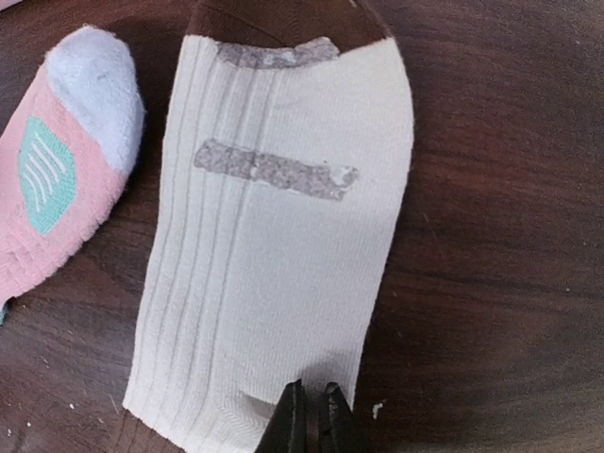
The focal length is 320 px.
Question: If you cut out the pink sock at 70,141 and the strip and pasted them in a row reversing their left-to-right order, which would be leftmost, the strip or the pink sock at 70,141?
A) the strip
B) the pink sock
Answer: A) the strip

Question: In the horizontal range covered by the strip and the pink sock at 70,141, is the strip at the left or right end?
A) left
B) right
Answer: B) right

